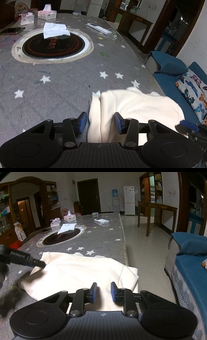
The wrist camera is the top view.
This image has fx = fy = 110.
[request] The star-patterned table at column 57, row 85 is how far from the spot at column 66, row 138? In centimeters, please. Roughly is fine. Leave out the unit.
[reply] 16
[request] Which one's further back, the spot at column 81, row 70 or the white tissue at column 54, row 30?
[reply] white tissue at column 54, row 30
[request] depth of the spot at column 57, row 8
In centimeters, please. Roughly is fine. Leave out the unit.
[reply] 325
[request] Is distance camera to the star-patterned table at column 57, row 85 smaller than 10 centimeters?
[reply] no
